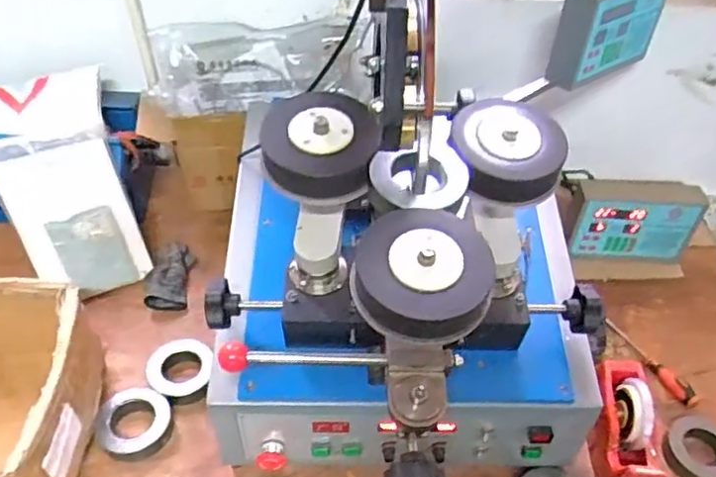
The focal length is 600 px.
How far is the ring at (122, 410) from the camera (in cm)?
89.0
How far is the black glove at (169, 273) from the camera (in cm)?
107.4
